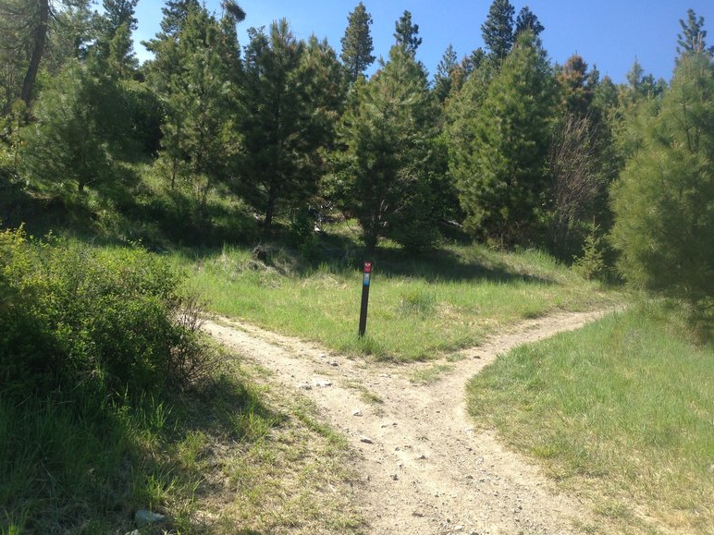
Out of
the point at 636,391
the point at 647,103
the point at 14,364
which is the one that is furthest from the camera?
the point at 647,103

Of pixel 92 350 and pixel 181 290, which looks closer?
pixel 92 350

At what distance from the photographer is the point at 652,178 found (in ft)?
39.7

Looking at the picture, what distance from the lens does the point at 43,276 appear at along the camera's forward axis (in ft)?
16.6

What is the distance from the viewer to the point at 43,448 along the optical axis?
405 centimetres

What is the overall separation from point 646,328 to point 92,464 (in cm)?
1153

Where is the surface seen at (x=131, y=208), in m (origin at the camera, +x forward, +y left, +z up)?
(18.71, 7.44, 1.95)

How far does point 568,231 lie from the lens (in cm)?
2698

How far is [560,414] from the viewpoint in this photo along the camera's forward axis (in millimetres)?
6557

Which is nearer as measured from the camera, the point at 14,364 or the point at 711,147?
the point at 14,364

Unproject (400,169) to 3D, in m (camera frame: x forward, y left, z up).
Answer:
(18.86, -1.46, 3.27)

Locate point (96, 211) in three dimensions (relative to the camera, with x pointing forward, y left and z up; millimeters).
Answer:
(17615, 8099, 1753)

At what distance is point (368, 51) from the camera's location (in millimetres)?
51111

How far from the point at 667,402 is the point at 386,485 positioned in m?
4.08

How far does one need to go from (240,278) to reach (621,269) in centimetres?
900

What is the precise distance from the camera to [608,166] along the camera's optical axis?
28.6 meters

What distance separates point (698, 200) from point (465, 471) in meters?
9.51

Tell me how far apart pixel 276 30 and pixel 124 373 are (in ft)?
53.7

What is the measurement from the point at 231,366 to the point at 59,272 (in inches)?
85.0

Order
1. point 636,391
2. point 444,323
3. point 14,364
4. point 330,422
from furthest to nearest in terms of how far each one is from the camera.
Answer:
point 444,323 → point 636,391 → point 330,422 → point 14,364

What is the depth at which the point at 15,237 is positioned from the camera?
490 cm

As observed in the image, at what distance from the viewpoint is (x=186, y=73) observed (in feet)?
65.0
